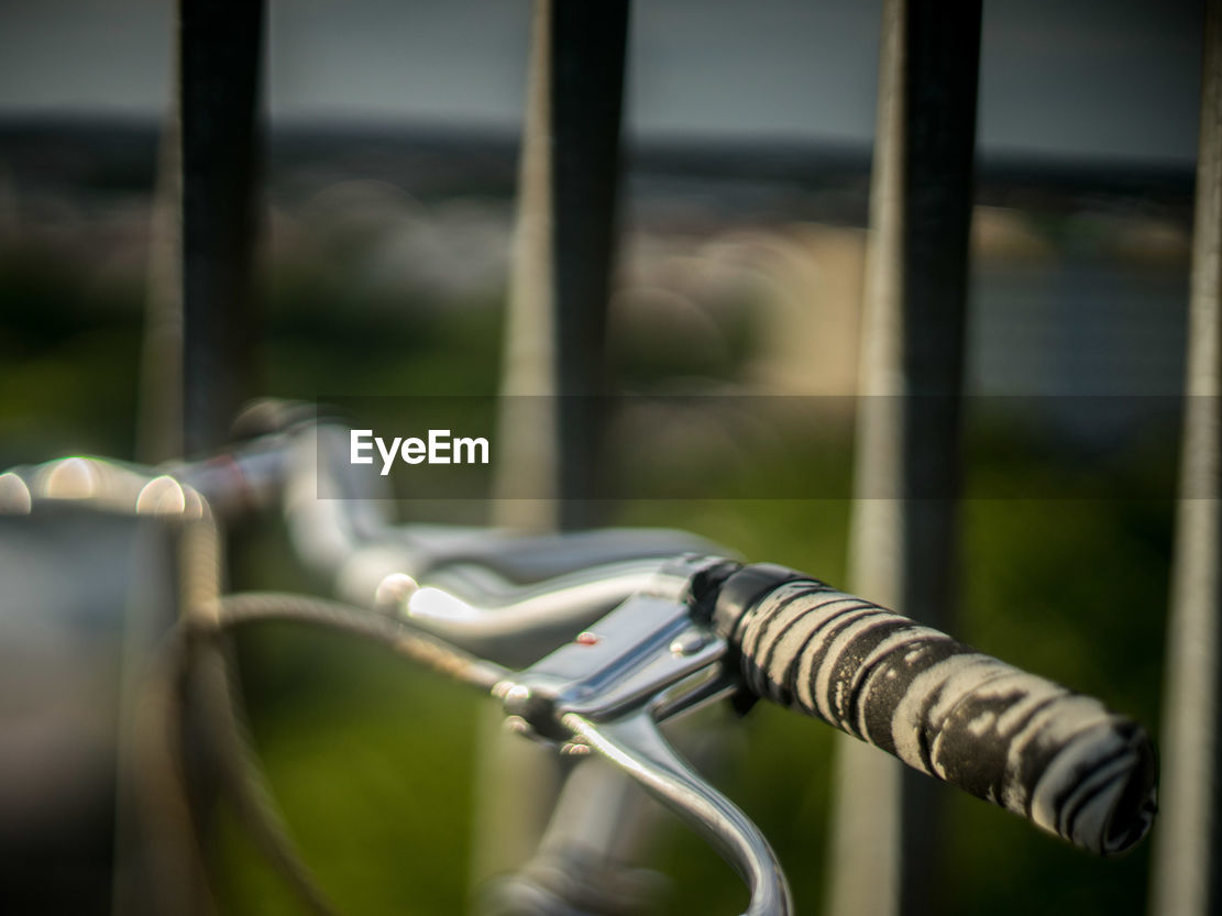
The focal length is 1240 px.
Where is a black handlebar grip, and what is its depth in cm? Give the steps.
Location: (942, 705)
Endpoints: (718, 599), (1153, 810)
Span in pixels = sqrt((1153 - 718)^2 + (810 - 599)^2) = 483 px
Actual span: about 11.0 cm
Depth = focal length * actual span / span in pixels = 1240 * 11.0 / 483 = 28.2 cm
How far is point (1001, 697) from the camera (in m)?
0.274
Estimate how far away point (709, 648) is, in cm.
34.0
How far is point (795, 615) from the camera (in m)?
0.320
